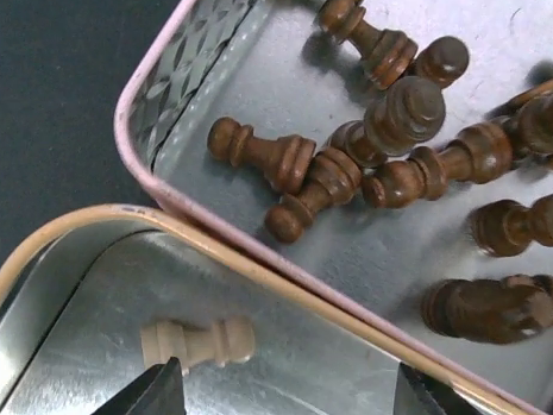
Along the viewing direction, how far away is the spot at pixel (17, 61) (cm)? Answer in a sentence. Looking through the camera, the spot at pixel (17, 61) is about 13.4 cm away.
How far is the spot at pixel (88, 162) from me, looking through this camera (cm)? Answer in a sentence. The spot at pixel (88, 162) is at a depth of 13.3 cm.
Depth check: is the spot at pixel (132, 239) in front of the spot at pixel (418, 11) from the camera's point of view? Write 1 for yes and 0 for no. 1
